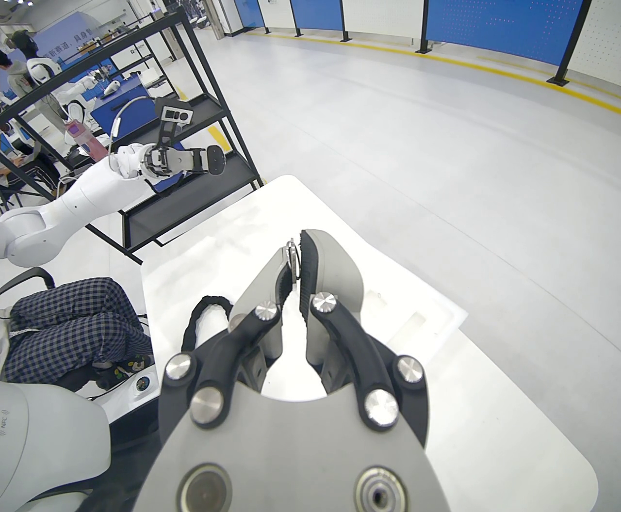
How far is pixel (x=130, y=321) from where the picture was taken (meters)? 0.97 m
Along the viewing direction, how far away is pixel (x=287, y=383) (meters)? 0.46 m
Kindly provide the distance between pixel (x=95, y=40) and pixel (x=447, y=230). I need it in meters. 6.43 m
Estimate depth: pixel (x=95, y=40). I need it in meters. 3.79 m
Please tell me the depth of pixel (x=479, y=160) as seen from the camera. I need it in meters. 1.41 m
